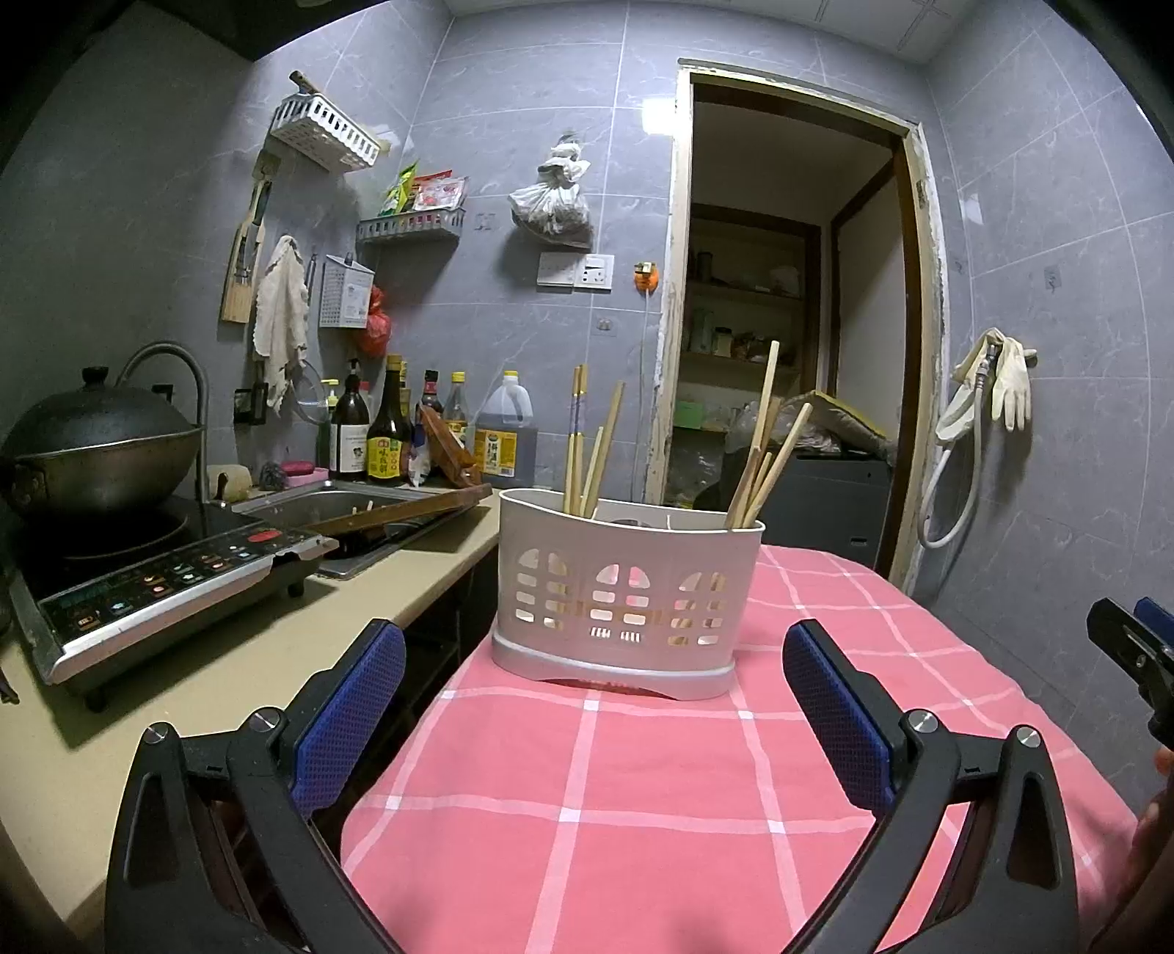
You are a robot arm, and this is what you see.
### Looking at the white perforated utensil holder located at (637, 601), how wide is it, in cm? Tell me briefly.
17.5 cm

### The pink checked cloth and the white perforated utensil holder located at (637, 601): which of them is farther from the lens? Tell me briefly.
It would be the white perforated utensil holder.

